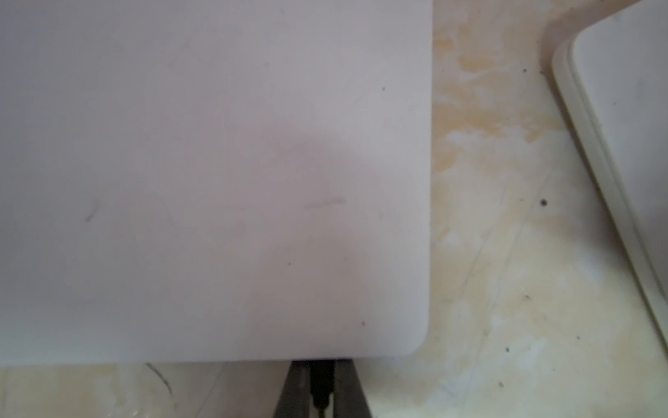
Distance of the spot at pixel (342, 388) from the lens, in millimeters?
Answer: About 77 millimeters.
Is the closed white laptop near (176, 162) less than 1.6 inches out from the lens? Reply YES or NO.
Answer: NO.
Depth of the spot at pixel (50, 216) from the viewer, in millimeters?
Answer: About 73 millimeters.
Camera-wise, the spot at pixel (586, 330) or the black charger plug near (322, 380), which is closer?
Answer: The black charger plug near (322, 380).
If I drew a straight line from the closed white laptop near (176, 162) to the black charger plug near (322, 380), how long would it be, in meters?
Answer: About 0.080 meters.
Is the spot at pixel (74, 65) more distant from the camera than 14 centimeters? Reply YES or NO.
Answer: NO.
